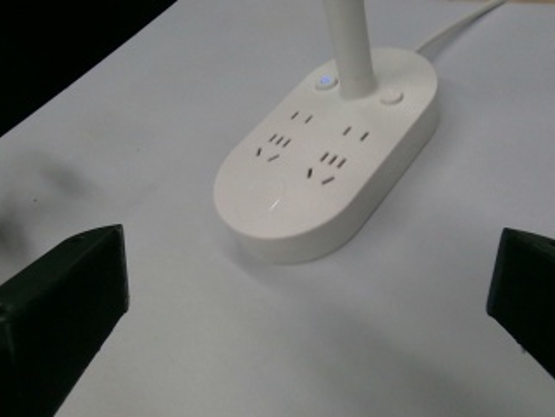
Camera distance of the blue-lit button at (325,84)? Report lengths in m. Somewhere near 0.266 m.
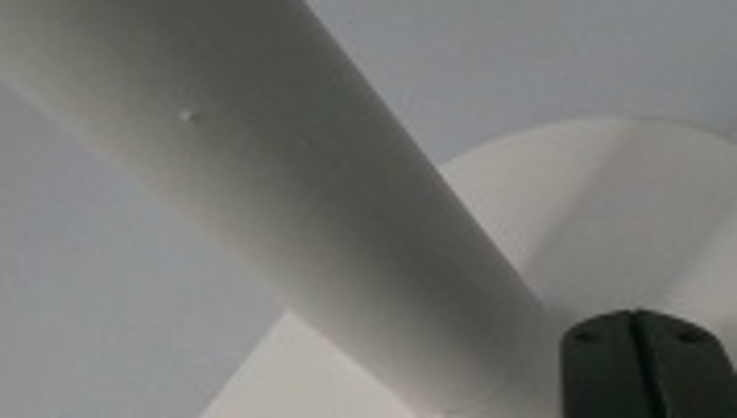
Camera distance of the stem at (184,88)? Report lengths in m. Somewhere near 0.075 m.
